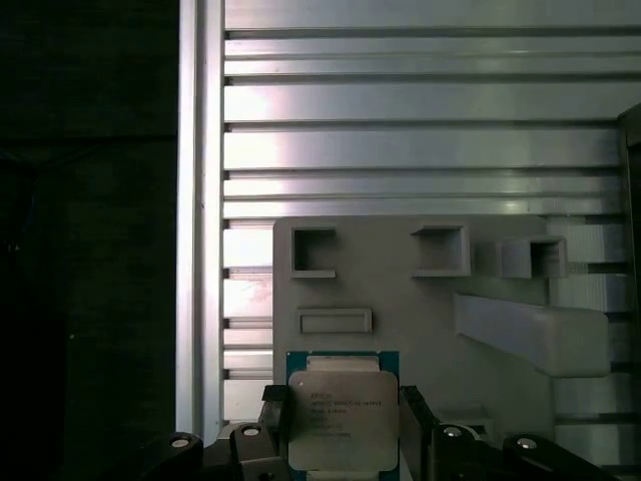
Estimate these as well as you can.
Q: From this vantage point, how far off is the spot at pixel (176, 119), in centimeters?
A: approx. 118.1 cm
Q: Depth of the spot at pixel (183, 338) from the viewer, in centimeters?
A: approx. 31.5 cm
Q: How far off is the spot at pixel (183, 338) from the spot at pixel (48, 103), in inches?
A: approx. 48.7 in
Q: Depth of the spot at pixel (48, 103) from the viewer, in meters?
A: approx. 1.193 m
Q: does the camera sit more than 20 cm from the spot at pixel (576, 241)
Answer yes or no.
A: yes
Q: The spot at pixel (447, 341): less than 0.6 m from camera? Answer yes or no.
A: yes
